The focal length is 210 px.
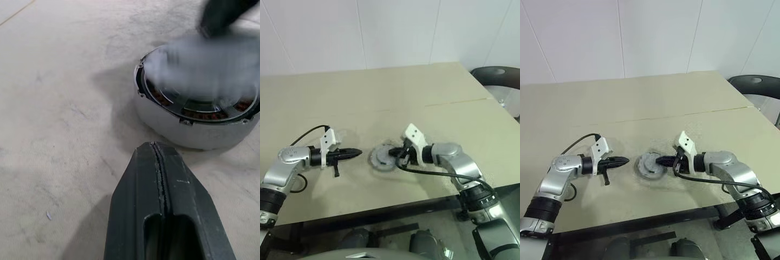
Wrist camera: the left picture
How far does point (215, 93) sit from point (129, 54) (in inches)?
4.30

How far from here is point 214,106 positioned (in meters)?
0.114

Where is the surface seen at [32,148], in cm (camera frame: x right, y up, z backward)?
(-6.2, -1.2, -13.6)

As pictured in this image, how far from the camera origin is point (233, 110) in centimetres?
11.2

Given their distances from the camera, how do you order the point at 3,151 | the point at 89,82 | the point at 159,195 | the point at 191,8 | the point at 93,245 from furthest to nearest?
the point at 191,8
the point at 89,82
the point at 3,151
the point at 93,245
the point at 159,195

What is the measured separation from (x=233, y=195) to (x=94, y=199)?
7.3 centimetres

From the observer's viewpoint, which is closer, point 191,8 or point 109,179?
point 109,179

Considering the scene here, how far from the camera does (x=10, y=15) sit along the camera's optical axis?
0.862 feet

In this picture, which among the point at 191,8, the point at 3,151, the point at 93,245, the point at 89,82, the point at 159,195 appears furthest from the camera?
the point at 191,8

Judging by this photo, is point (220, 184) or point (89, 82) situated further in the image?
point (89, 82)

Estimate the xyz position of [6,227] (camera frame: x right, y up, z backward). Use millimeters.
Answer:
(-62, -49, -106)

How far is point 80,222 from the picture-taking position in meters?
0.105

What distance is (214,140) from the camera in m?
0.116

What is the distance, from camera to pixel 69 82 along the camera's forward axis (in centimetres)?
17.7

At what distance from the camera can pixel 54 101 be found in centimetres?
16.3

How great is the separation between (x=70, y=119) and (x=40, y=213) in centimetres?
6.5

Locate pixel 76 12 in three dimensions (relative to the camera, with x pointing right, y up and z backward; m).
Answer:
(-0.066, 0.146, -0.263)

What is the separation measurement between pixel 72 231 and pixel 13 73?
149 mm

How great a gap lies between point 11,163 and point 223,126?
0.123 metres

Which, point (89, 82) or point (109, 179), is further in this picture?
point (89, 82)

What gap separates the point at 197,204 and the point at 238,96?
7.8 cm

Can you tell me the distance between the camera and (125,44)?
0.696 feet

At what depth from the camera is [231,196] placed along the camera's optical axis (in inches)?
4.32
